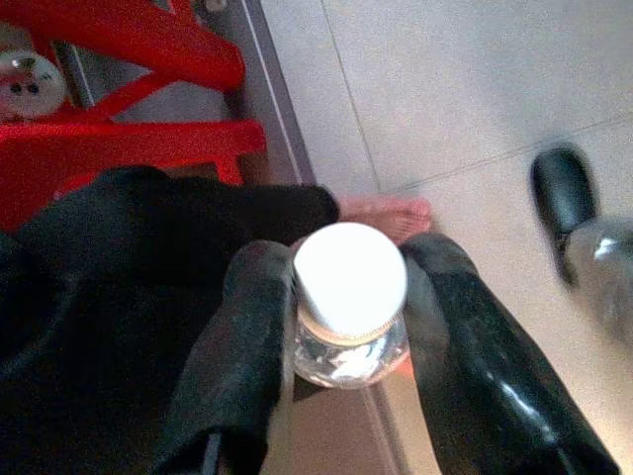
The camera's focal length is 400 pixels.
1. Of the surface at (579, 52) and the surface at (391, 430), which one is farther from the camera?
surface at (391, 430)
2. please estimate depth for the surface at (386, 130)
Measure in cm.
65.7
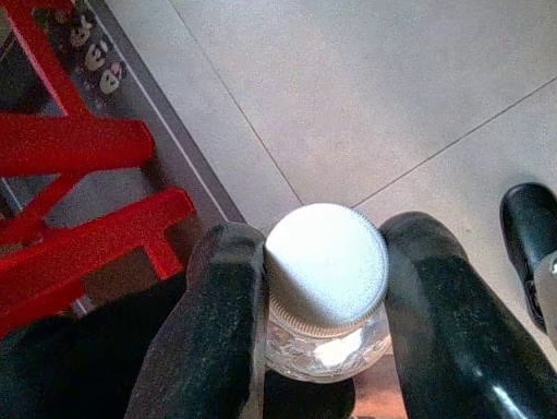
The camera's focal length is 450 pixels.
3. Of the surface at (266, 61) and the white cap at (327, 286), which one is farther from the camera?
surface at (266, 61)
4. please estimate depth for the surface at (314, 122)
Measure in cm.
69.1
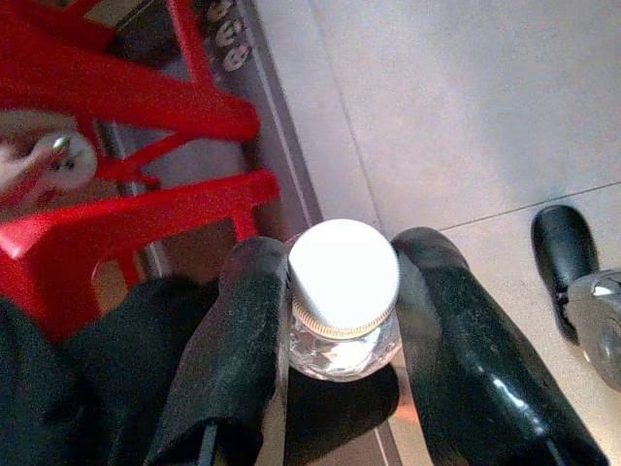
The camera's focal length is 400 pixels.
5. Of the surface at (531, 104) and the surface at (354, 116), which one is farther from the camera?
surface at (354, 116)
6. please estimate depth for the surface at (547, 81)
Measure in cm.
55.9
